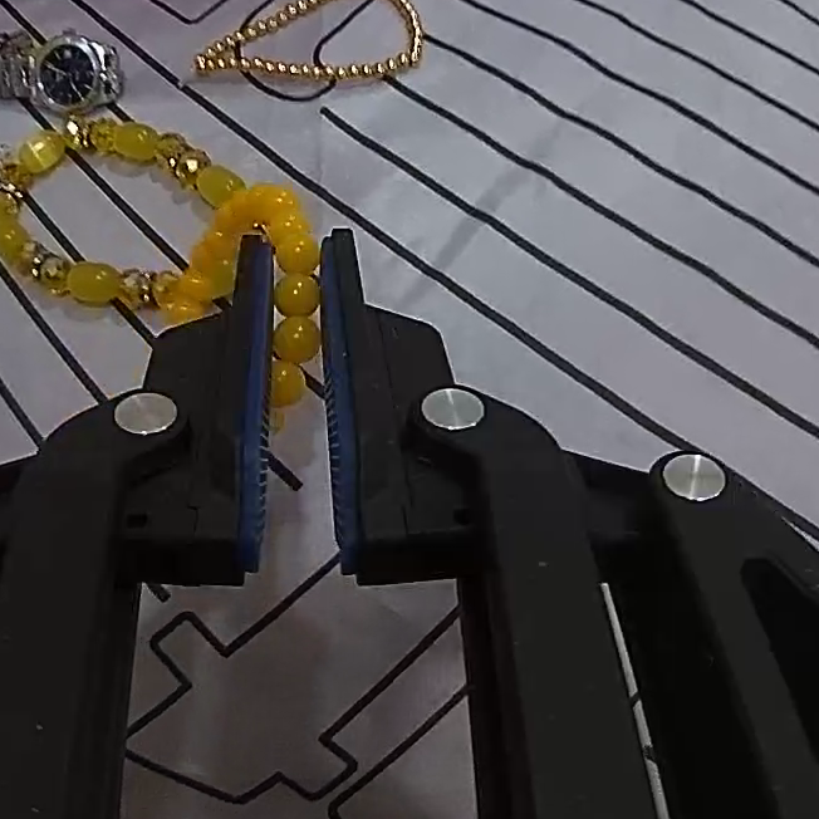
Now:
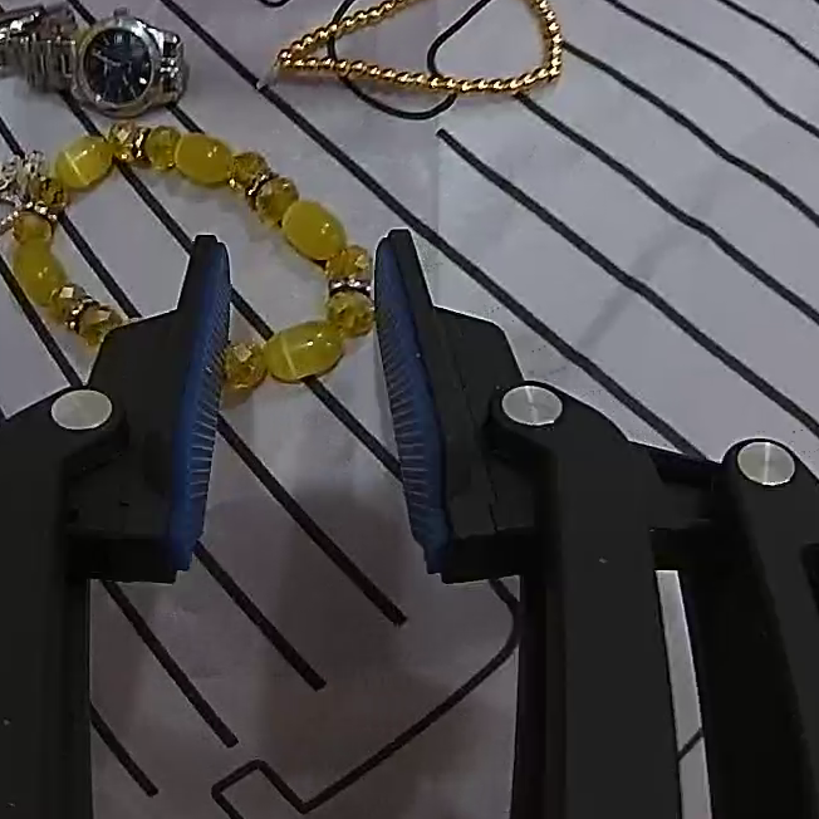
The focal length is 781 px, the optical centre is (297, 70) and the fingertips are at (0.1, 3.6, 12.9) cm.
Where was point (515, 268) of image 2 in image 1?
[383, 209]
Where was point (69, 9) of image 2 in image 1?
[27, 35]
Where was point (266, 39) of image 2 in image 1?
[186, 49]
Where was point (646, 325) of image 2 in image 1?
[494, 247]
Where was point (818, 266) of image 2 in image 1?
[648, 197]
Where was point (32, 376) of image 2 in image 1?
[4, 320]
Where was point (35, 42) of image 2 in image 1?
[1, 61]
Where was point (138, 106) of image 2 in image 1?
[84, 106]
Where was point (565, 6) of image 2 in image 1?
[428, 7]
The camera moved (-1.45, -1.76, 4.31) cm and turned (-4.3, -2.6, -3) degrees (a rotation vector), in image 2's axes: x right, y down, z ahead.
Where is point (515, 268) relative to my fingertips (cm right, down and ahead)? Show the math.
Match in image 1: (383, 209)
Lens distortion: small
Without the rotation = (383, 209) rotated by (4.3, 2.6, 3) degrees = (412, 155)
Disparity in y = 155 - 268 = -113 px
Pixels from centre = 155 - 70 = 85 px
Depth = (focal length * move down - pixels from centre * move ahead) / disparity = (781 * (-1.76) - 85 * 4.31) / (-113) = (-1374.56 - 366.35) / (-113) = -1740.91 / (-113) = 15.4 cm
Right of the camera ≈ 4.5 cm
Down from the camera ≈ 4.1 cm
Offset = (right, down, depth) - fingertips = (4.5, 4.1, 15.4) - (0.1, 3.6, 12.9) = (4.4, 0.5, 2.5) cm
Is that point where the fingertips would close? no
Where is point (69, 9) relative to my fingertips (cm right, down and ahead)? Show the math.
Match in image 1: (27, 35)
Lens distortion: small
Without the rotation = (27, 35) rotated by (4.3, 2.6, 3) degrees = (68, -36)
Disparity in y = -36 - 9 = -45 px
Pixels from centre = -36 - 70 = -106 px
Depth = (focal length * move down - pixels from centre * move ahead) / disparity = (781 * (-1.76) - (-106) * 4.31) / (-45) = (-1374.56 - (-456.86)) / (-45) = -917.7 / (-45) = 20.4 cm
Right of the camera ≈ -6.1 cm
Down from the camera ≈ -1.6 cm
Offset = (right, down, depth) - fingertips = (-6.1, -1.6, 20.4) - (0.1, 3.6, 12.9) = (-6.2, -5.2, 7.5) cm
Is that point where the fingertips would close? no
